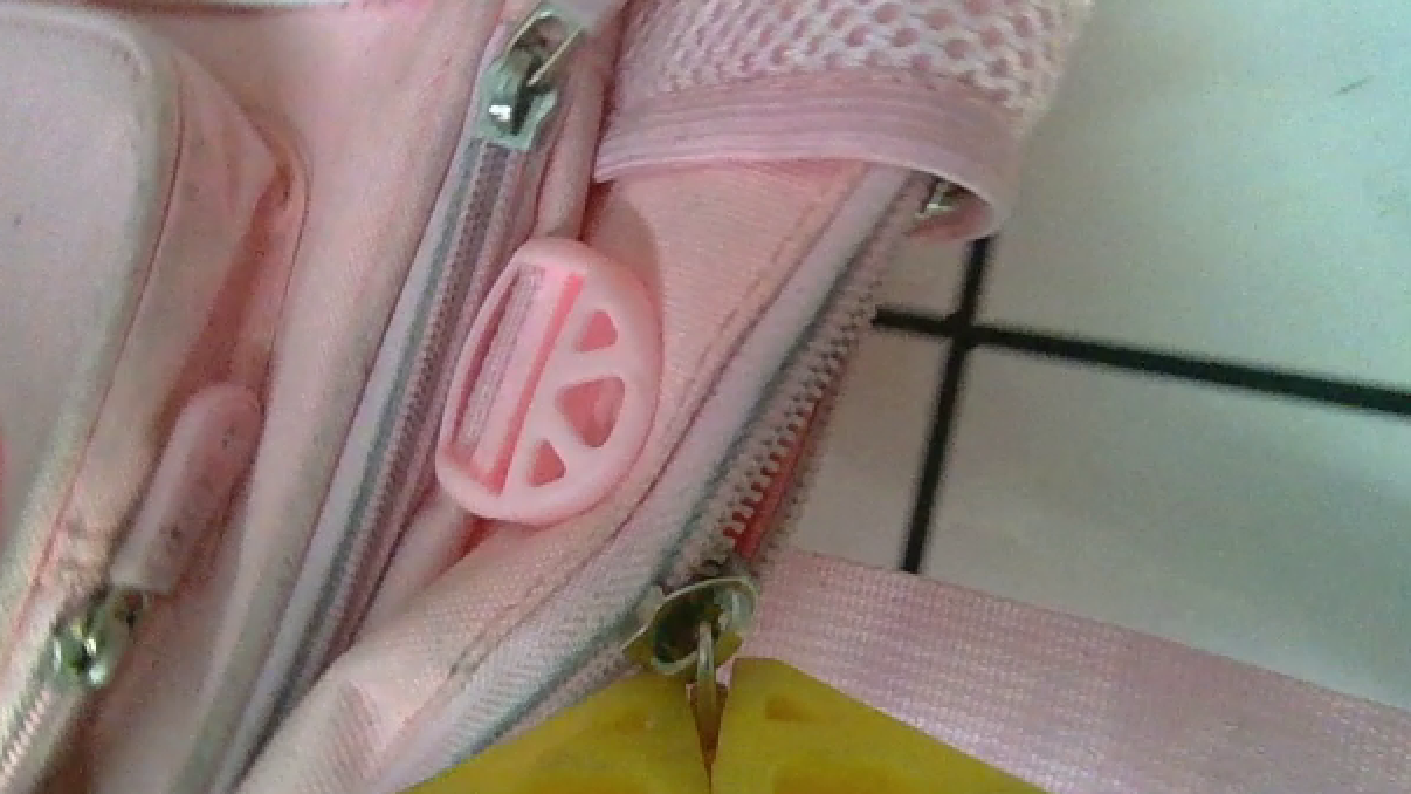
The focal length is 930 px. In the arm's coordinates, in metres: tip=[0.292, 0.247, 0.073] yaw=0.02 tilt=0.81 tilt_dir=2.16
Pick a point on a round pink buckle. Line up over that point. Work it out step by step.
Round pink buckle: pixel (551, 382)
Where the gripper would land: (834, 679)
Error right in the picture ~ -0.009 m
Error up in the picture ~ 0.033 m
Picture right, in the arm's axes = (cos(yaw), sin(yaw)) = (cos(0.02), sin(0.02)) = (1.000, 0.020)
Picture up, in the arm's axes = (-sin(yaw), cos(yaw)) = (-0.020, 1.000)
Move = error right * picture right + error up * picture up = -0.009 * (1.000, 0.020) + 0.033 * (-0.020, 1.000) = (-0.010, 0.033) m
New position = tip + move = (0.292, 0.247) + (-0.010, 0.033) = (0.282, 0.280) m
Distance to move = sqrt((-0.010)**2 + 0.033**2) = 0.034 m
Lined up before the move (within 0.02 m)? 0.034 >= 0.02, so no
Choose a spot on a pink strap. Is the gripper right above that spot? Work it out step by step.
Pink strap: pixel (1107, 687)
Where the gripper would land: (834, 679)
Error right in the picture ~ 0.033 m
Error up in the picture ~ -0.001 m
Picture right, in the arm's axes = (cos(yaw), sin(yaw)) = (cos(0.02), sin(0.02)) = (1.000, 0.020)
Picture up, in the arm's axes = (-sin(yaw), cos(yaw)) = (-0.020, 1.000)
Move = error right * picture right + error up * picture up = 0.033 * (1.000, 0.020) + (-0.001) * (-0.020, 1.000) = (0.033, 0.000) m
New position = tip + move = (0.292, 0.247) + (0.033, 0.000) = (0.325, 0.247) m
Distance to move = sqrt(0.033**2 + 0.000**2) = 0.033 m
Lined up (within 0.02 m)? 0.033 >= 0.02, so no
